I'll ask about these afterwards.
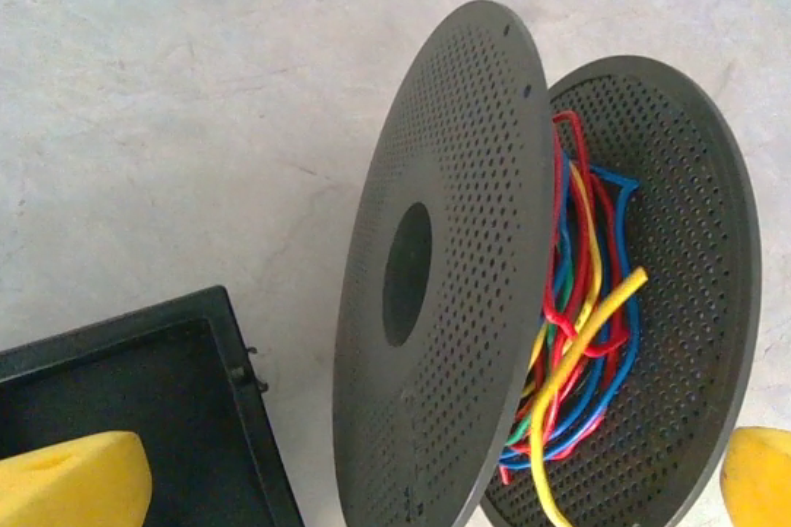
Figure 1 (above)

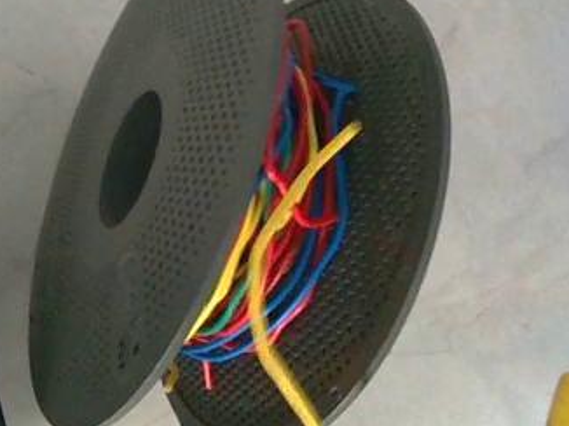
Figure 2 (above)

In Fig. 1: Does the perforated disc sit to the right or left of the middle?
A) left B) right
B
